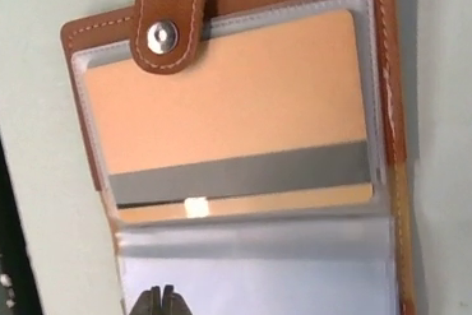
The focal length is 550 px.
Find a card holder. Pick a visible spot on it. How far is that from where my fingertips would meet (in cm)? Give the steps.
Where the fingertips would meet: pixel (160, 302), depth ≈ 14.9 cm
Card holder: pixel (235, 74), depth ≈ 16.0 cm
Ahead = object depth − fingertip depth = 16.0 − 14.9 = 1.1 cm
Right of the fingertips ≈ 2.2 cm
Down from the fingertips ≈ -6.5 cm
Straight-line distance = √(ahead² + right² + down²) = √(1.1² + 2.2² + (-6.5)²) = 6.9 cm
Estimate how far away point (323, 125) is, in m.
0.156
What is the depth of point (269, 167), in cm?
16.7
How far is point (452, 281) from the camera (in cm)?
16.6
